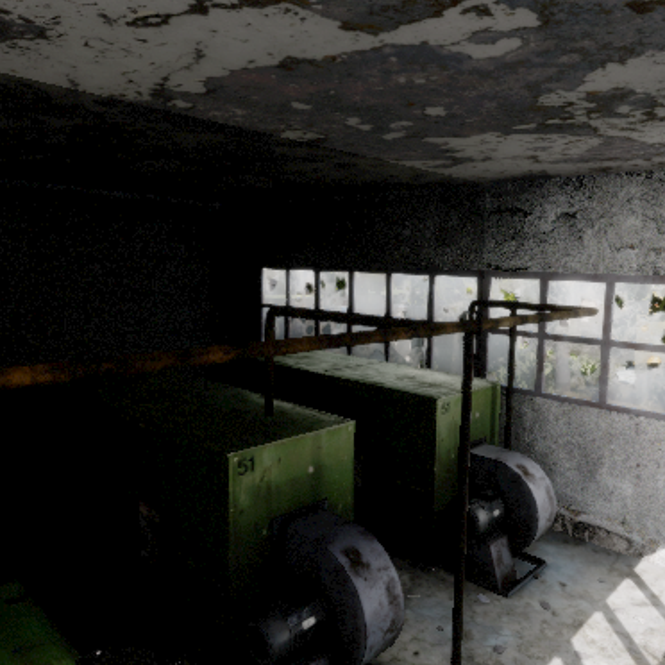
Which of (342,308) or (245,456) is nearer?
(245,456)

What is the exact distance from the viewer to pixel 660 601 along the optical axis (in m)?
8.61

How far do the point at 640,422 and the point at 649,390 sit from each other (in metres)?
16.9

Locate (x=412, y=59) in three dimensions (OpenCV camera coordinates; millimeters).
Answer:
(695, -2317, 4777)

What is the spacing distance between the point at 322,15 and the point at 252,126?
361 cm

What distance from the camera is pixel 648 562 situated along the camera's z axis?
978 centimetres

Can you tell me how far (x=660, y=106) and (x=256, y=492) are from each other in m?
6.23

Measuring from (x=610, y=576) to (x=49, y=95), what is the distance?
10679mm

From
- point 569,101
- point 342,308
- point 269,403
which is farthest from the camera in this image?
point 342,308

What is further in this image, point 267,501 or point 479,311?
point 479,311

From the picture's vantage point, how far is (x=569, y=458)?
35.2 feet

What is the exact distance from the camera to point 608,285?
9.97 metres

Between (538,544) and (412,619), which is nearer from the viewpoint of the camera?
(412,619)

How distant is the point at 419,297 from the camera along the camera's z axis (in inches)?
1004

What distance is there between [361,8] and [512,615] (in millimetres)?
8267

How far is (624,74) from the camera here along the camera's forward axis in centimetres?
480

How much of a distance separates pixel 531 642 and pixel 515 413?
15.4 ft

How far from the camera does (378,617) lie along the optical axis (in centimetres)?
639

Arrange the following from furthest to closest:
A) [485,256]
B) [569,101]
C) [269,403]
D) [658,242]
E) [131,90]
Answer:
[485,256], [658,242], [269,403], [131,90], [569,101]

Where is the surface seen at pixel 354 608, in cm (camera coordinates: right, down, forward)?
(28, 304, 636)

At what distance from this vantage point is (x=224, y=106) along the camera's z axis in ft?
21.6

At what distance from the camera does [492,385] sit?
10.5 meters

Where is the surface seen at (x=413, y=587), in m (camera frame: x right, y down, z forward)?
(1.36, 4.12, 9.23)
